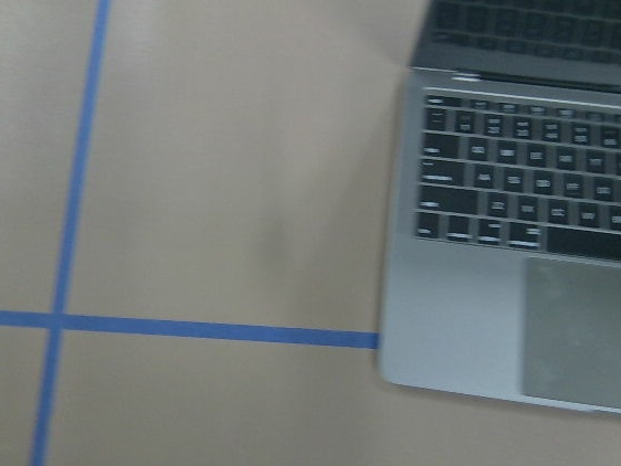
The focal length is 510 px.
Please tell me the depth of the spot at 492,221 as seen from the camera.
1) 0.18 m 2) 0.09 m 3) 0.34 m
3)

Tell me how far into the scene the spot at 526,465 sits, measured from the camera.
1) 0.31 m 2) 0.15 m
1)

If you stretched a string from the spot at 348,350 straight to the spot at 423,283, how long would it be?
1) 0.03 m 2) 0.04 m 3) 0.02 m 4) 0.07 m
4)

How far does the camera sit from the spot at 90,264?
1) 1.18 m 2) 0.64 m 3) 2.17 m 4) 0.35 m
4)

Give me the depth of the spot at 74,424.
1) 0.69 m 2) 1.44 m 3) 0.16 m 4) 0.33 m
4)

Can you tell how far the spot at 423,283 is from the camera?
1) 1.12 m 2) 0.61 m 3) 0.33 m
3)

